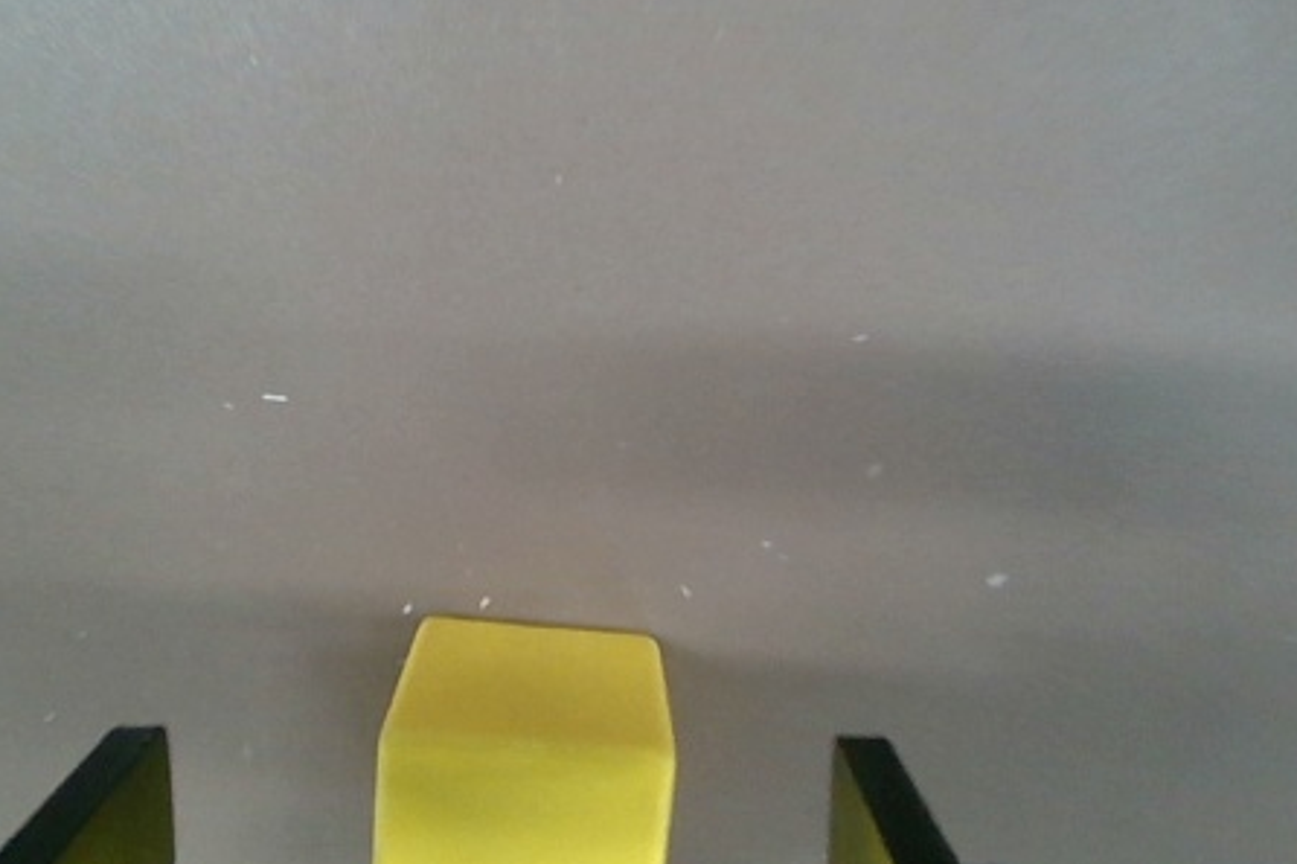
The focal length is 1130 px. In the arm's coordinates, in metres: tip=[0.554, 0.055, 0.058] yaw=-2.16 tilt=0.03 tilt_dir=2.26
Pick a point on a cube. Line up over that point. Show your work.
Cube: at (524, 850)
Where the gripper would land: (532, 601)
Gap right in the image: about 0.001 m
Gap up in the image: about -0.026 m
Image right, in the arm's axes = (cos(yaw), sin(yaw)) = (cos(-2.16), sin(-2.16)) = (-0.556, -0.831)
Image up, in the arm's axes = (-sin(yaw), cos(yaw)) = (0.831, -0.556)
Move = gap right * image right + gap up * image up = 0.001 * (-0.556, -0.831) + (-0.026) * (0.831, -0.556) = (-0.022, 0.014) m
Goal = tip + move = (0.554, 0.055) + (-0.022, 0.014) = (0.532, 0.069) m
Length of the move = sqrt((-0.022)^2 + 0.014^2) = 0.026 m
Lined up before moving (within 0.02 m)? 0.026 >= 0.02, so no
